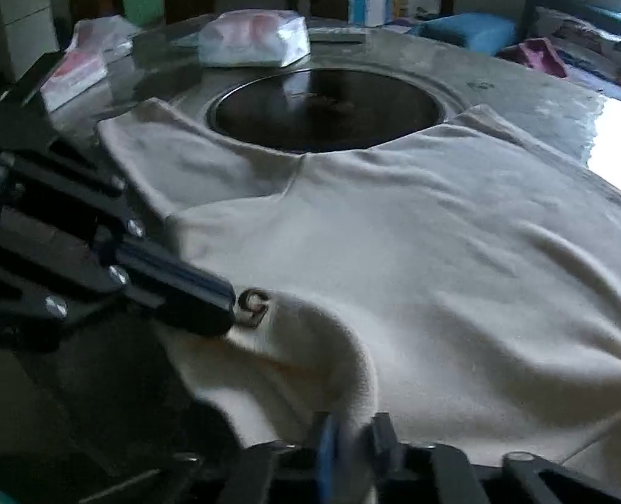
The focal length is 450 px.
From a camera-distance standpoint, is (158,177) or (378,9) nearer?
(158,177)

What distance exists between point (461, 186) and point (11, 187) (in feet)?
0.90

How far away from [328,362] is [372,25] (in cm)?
376.5

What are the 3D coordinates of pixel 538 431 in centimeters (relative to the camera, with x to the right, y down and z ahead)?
(9.4, 7.2, 15.6)

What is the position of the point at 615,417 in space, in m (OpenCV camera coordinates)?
(0.124, 0.064, 0.143)

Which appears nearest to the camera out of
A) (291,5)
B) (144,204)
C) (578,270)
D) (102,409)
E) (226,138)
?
(102,409)

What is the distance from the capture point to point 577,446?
0.460 ft

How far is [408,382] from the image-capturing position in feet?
0.60

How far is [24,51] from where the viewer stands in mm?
3365

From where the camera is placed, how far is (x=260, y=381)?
0.542ft

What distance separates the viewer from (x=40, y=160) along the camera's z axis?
17.2 cm

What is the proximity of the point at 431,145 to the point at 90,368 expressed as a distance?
29.7 centimetres

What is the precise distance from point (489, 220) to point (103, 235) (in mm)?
224

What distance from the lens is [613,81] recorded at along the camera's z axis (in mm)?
1375

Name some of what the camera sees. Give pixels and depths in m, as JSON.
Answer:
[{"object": "label", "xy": [255, 304], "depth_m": 0.178}]

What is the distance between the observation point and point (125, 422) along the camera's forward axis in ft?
0.59

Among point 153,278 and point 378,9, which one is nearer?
point 153,278

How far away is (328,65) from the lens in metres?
0.55
